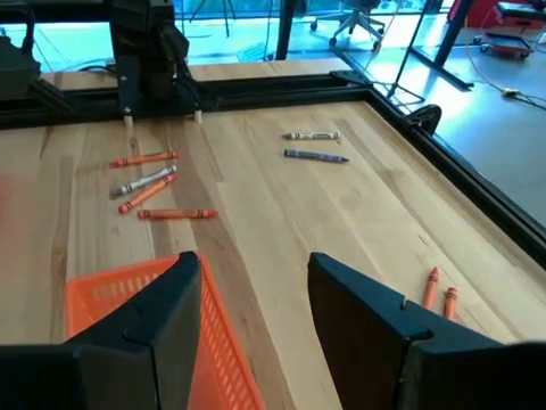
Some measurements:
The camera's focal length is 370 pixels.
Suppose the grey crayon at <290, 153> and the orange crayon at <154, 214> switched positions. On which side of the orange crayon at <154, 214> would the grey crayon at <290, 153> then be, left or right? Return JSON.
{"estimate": "left"}

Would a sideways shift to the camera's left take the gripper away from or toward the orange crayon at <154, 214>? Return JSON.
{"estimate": "toward"}

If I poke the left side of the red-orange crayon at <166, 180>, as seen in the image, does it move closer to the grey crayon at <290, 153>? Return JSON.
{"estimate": "yes"}

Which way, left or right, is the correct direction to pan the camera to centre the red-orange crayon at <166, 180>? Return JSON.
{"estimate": "left"}

